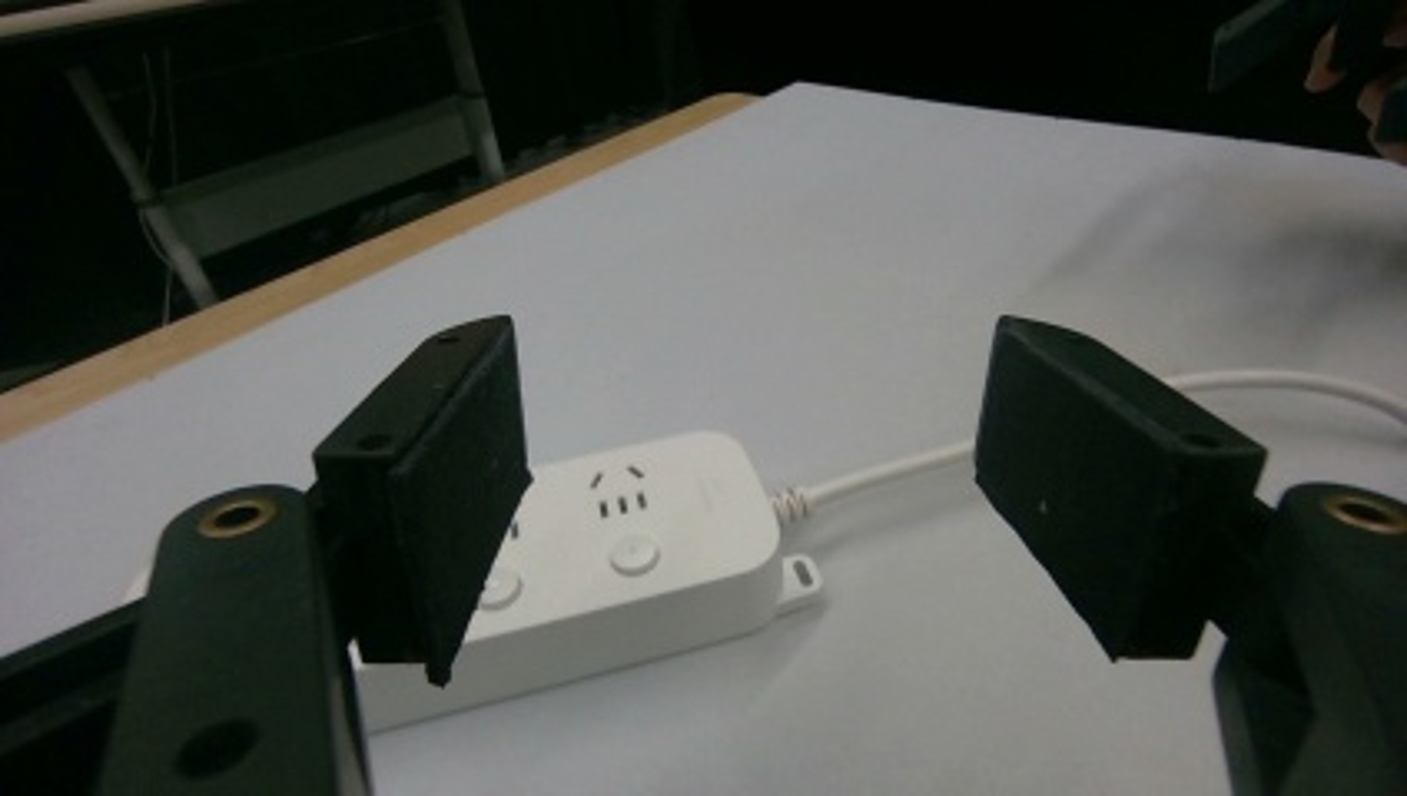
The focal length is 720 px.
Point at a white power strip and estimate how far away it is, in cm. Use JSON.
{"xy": [642, 572], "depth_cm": 21.6}
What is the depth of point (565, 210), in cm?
52.1
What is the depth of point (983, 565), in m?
0.245
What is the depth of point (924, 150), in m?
0.562
